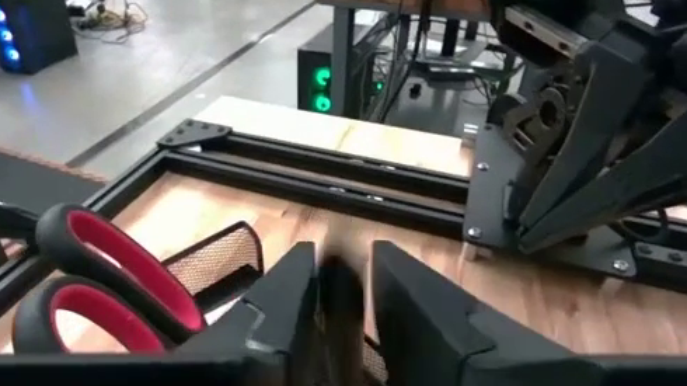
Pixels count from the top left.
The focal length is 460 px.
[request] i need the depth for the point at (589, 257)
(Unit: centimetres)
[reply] 35.7 centimetres
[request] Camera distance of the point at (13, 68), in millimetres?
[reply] 2645 millimetres
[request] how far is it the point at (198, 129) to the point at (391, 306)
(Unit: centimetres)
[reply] 44.4 centimetres
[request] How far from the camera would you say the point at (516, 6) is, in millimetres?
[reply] 223 millimetres
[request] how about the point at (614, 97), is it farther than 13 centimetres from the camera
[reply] yes
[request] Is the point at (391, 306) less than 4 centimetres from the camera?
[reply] no
